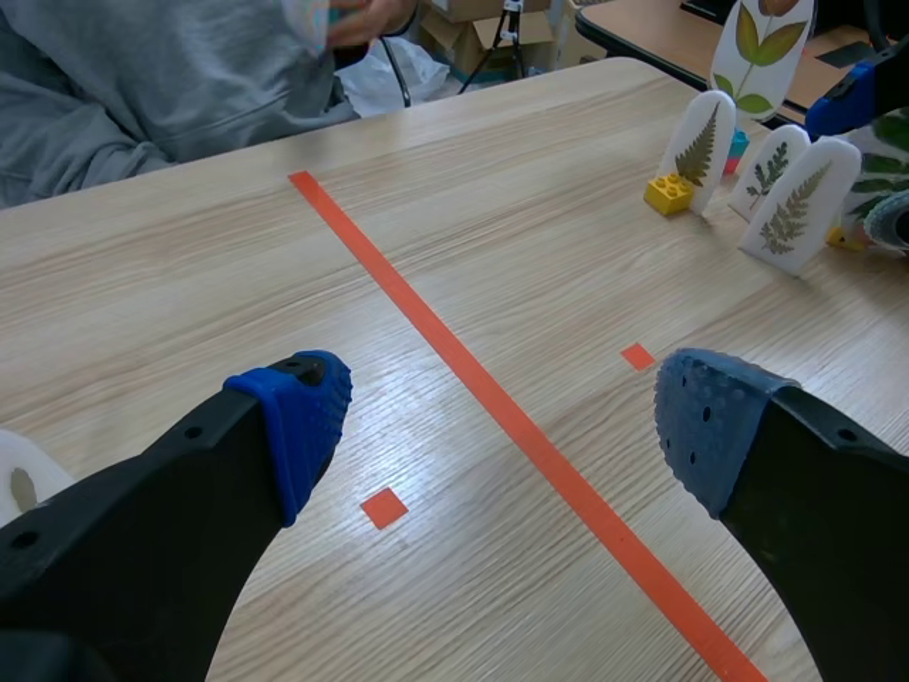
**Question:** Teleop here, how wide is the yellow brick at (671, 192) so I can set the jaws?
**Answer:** 4.3 centimeters

